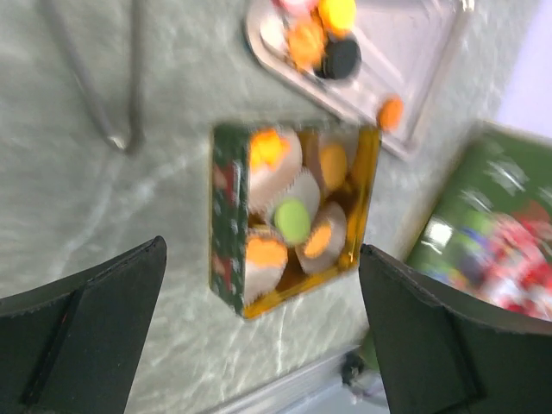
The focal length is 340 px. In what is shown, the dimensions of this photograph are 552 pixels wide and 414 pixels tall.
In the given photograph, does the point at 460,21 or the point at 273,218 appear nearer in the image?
the point at 273,218

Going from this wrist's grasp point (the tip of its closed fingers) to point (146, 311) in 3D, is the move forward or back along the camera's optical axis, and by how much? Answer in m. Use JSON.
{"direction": "back", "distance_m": 0.021}

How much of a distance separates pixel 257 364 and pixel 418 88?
1.411 ft

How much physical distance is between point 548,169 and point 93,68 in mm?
267

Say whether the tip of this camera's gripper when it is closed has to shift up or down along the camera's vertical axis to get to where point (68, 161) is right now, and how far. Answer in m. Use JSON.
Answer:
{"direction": "up", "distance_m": 0.048}

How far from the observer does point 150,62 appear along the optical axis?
0.230 metres

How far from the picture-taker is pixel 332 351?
54.7 cm

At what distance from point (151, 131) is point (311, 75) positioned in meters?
0.170

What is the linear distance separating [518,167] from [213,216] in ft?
0.724

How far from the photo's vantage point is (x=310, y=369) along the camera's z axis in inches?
20.42

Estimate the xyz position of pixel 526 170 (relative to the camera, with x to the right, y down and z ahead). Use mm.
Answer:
(132, -20, 175)

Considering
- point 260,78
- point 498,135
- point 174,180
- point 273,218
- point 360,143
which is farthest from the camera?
point 360,143

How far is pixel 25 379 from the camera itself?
0.222ft

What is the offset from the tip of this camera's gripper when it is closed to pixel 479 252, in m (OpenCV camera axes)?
(0.121, 0.007, 0.039)

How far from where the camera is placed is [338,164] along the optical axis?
347 millimetres

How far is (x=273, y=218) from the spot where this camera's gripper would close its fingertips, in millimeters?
167

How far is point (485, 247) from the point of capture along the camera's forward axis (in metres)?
0.187

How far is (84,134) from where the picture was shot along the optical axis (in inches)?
8.57

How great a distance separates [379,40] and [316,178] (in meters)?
0.184

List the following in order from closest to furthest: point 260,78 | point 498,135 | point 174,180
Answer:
point 498,135, point 174,180, point 260,78

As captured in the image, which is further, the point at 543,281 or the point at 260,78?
the point at 260,78

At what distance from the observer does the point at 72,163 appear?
21.8 cm

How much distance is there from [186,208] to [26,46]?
14.9cm

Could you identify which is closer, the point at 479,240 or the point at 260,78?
the point at 479,240

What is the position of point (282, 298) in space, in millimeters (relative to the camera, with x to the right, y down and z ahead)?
(8, 91, 342)

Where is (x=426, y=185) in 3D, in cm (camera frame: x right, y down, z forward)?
(26.5, -4.2, 58.7)

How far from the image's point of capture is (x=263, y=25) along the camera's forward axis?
0.278 meters
